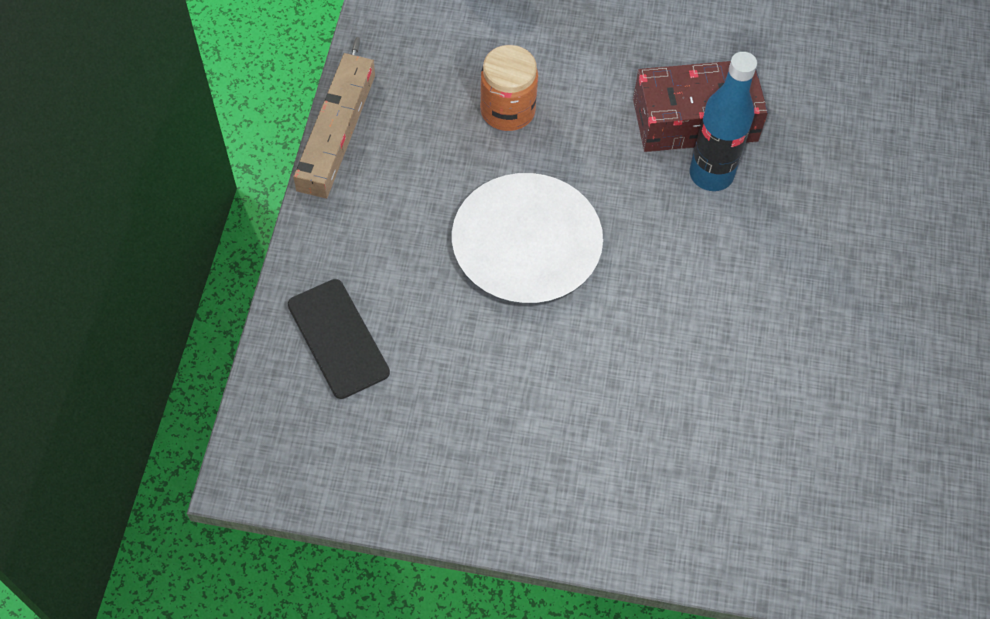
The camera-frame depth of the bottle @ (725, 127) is one hundred sixty-four centimetres.
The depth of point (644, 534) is one hundred fifty-four centimetres.
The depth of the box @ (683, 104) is one hundred seventy-four centimetres.
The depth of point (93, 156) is one hundred ninety-nine centimetres.
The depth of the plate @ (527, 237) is one hundred seventy-two centimetres.
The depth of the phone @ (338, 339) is one hundred sixty-four centimetres.
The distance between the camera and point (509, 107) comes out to one hundred seventy-five centimetres.
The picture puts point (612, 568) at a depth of one hundred fifty-two centimetres.
